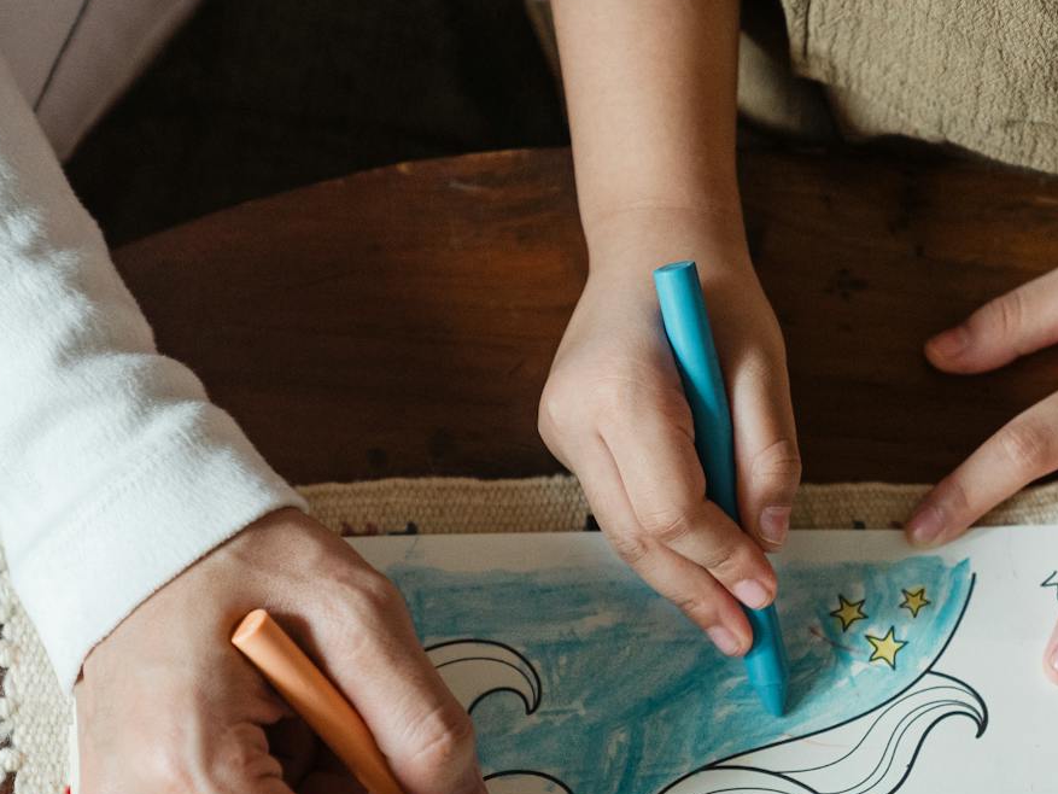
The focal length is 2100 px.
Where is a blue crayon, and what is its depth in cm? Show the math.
Position in the image: (717, 450)
Edge pixels: (671, 264), (781, 713)
Size in the image = sqrt((781 - 671)^2 + (713 - 264)^2) = 462 px
Real size ≈ 10.4 cm
Distance from the camera = focal length * real size / size in the image = 2100 * 10.4 / 462 = 47.3 cm
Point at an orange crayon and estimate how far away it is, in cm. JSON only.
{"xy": [374, 768], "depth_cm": 44.0}
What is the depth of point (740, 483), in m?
0.48
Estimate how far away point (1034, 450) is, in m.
0.50
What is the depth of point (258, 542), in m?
0.44
